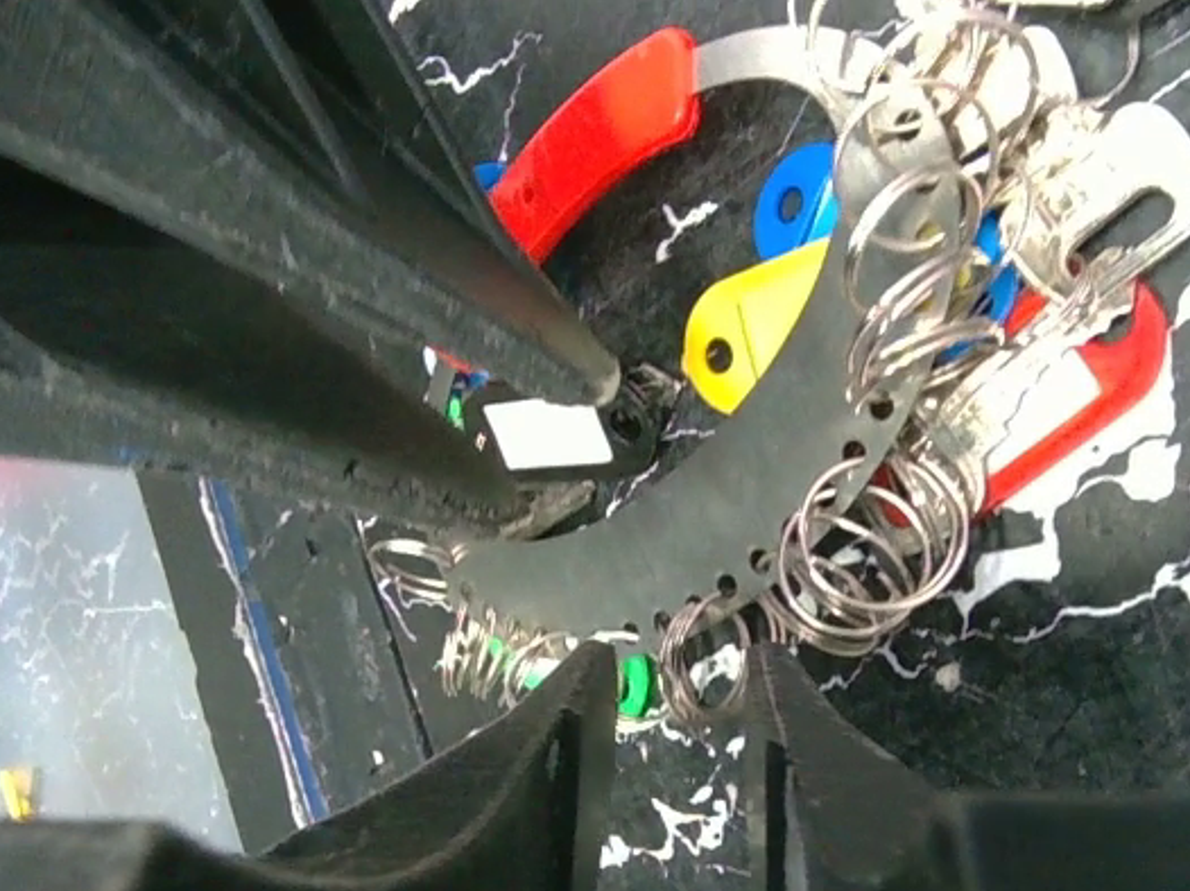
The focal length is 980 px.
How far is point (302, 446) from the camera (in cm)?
12.2
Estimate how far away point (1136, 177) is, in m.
0.124
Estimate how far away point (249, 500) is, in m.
0.301
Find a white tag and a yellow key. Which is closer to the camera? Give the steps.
White tag: pixel (546, 433), depth ≈ 19.3 cm
Yellow key: pixel (747, 310), depth ≈ 15.4 cm
Depths: 15.4 < 19.3
Closer to the camera: yellow key
